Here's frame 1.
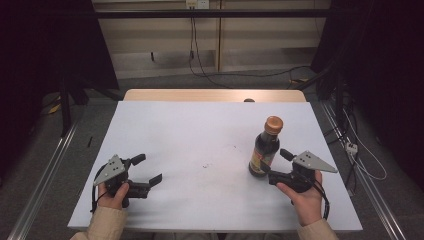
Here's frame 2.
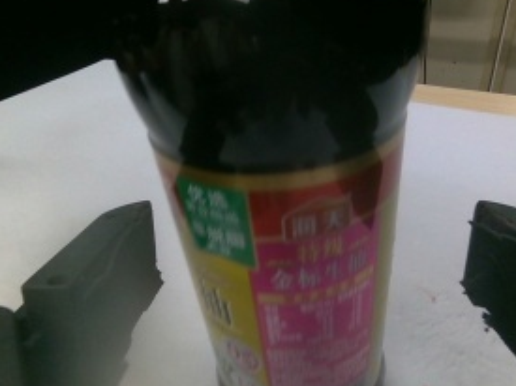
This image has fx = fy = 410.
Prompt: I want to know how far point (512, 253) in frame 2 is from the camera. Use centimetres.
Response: 8.1

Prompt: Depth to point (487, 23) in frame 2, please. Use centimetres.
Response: 125.8

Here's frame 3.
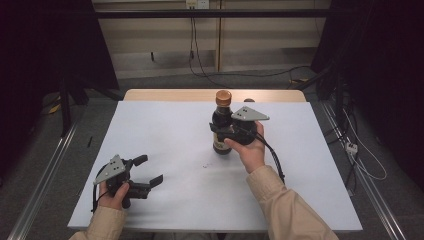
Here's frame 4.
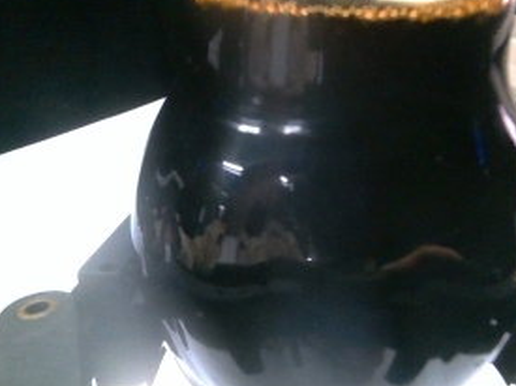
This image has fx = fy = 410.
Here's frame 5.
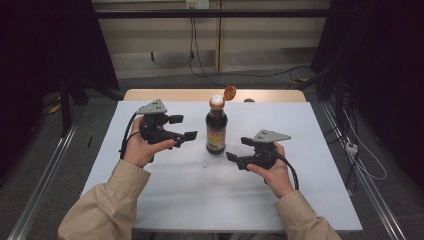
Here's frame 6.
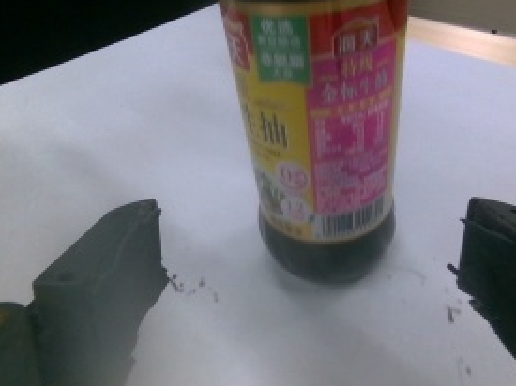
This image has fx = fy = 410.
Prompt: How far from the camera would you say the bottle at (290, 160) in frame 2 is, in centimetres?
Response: 7.4

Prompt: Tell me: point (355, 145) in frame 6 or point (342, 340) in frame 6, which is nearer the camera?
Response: point (355, 145) in frame 6

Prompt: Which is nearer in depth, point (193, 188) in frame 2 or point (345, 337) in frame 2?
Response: point (193, 188) in frame 2

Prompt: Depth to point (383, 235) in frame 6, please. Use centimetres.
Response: 17.9

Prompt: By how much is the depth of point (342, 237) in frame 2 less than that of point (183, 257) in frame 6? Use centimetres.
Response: 13.6

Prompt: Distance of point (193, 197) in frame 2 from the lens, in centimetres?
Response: 8.6

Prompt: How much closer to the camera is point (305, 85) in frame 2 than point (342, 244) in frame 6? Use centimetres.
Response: 9.9

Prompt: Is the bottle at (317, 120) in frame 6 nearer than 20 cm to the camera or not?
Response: yes

